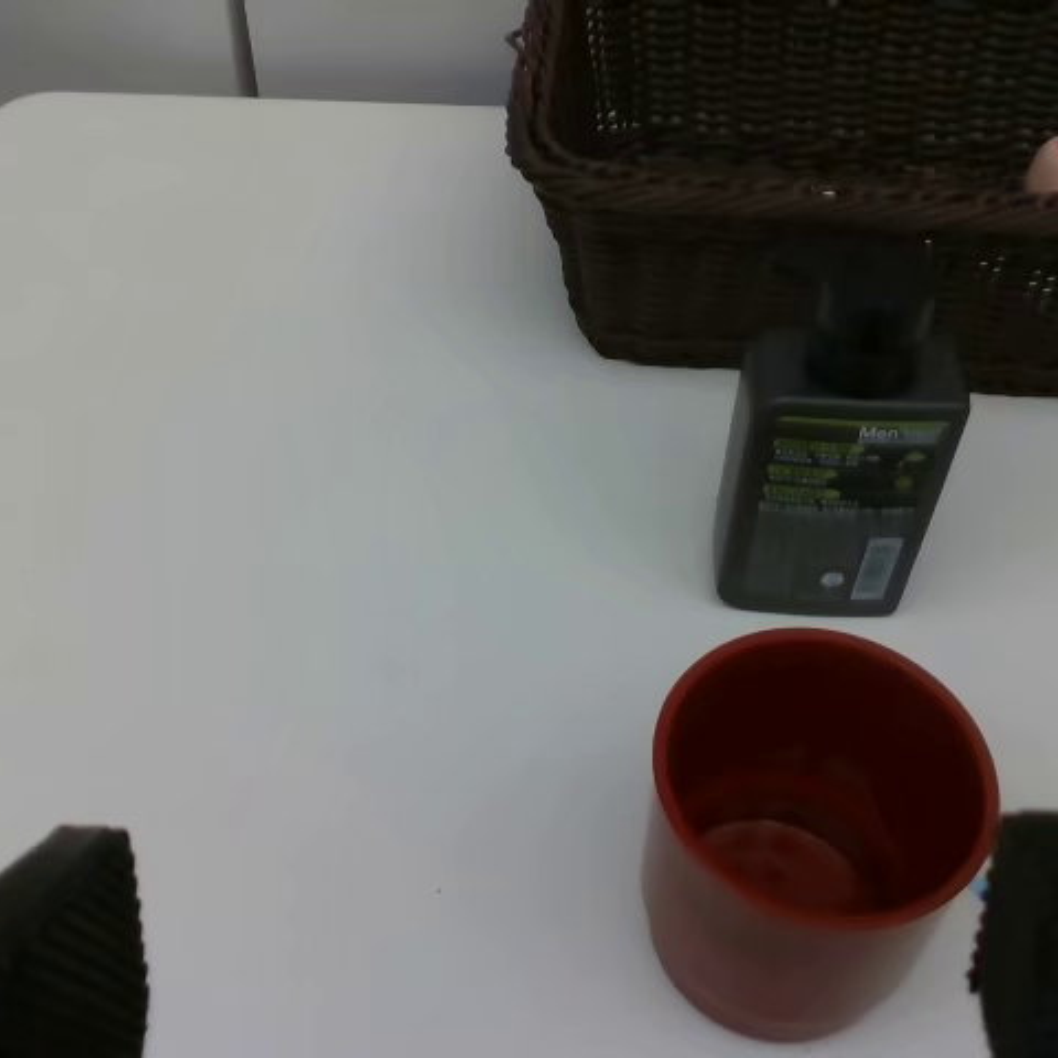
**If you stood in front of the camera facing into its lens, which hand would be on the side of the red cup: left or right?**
Left

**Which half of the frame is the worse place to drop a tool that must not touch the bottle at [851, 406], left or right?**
Right

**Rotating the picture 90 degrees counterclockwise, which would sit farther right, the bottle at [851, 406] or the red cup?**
The red cup

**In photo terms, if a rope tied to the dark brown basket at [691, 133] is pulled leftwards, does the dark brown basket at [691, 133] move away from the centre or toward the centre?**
Toward the centre

